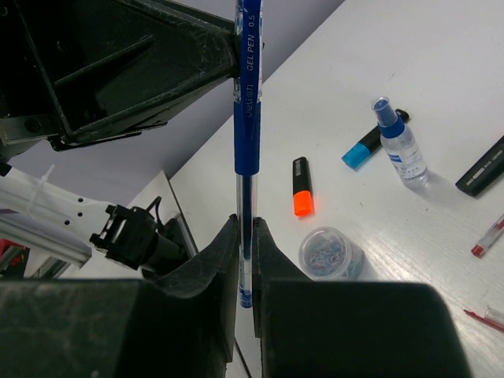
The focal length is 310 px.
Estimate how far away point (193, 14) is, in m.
0.11
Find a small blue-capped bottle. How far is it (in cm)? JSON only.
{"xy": [398, 139], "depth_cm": 31.0}
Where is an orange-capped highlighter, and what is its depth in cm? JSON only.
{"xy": [302, 180], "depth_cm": 46.0}
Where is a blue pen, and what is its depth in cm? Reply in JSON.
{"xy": [247, 23], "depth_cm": 9.7}
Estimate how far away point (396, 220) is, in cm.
35.8
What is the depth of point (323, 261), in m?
0.33
